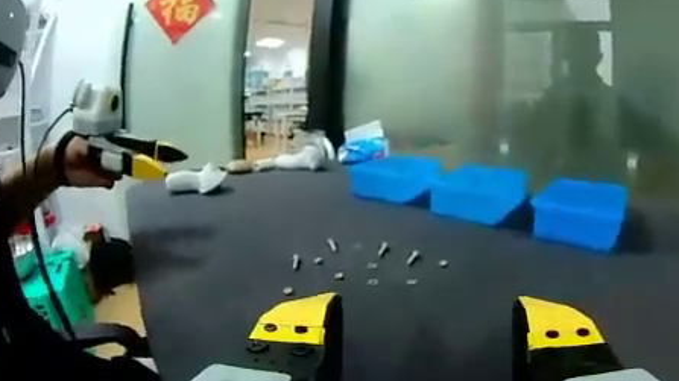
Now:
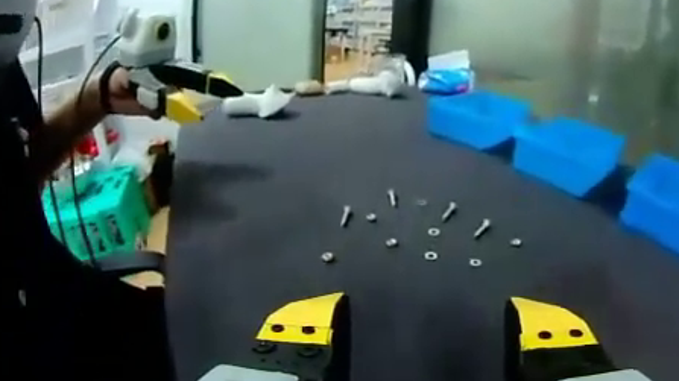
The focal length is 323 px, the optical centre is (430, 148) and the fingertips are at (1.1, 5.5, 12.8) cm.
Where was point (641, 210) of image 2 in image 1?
[550, 221]
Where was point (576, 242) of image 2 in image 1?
[496, 256]
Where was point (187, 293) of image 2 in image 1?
[168, 330]
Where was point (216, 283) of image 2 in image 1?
[193, 319]
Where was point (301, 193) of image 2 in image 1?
[253, 248]
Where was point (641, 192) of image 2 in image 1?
[547, 205]
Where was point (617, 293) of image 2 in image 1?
[543, 288]
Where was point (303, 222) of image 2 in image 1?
[259, 268]
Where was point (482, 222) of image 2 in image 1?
[412, 253]
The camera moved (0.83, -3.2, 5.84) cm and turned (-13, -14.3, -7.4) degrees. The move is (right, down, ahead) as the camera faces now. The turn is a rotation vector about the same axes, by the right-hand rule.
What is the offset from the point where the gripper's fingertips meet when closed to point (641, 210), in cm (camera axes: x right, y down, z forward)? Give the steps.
In image 1: (550, 221)
Lens distortion: too large to triangulate
Depth ≈ 28.6 cm
Right of the camera ≈ 22.5 cm
Down from the camera ≈ 6.6 cm
From the fingertips = (right, down, depth) − fingertips = (22.5, 6.6, 28.6) − (1.1, 5.5, 12.8) = (21.4, 1.1, 15.8) cm
If I closed now, would that point be between the fingertips? no
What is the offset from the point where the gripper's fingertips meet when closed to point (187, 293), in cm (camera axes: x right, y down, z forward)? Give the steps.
In image 1: (168, 330)
Lens distortion: too large to triangulate
Depth ≈ 16.7 cm
Right of the camera ≈ -17.7 cm
Down from the camera ≈ 10.6 cm
From the fingertips = (right, down, depth) − fingertips = (-17.7, 10.6, 16.7) − (1.1, 5.5, 12.8) = (-18.8, 5.1, 3.9) cm
If I closed now, would that point be between the fingertips? no
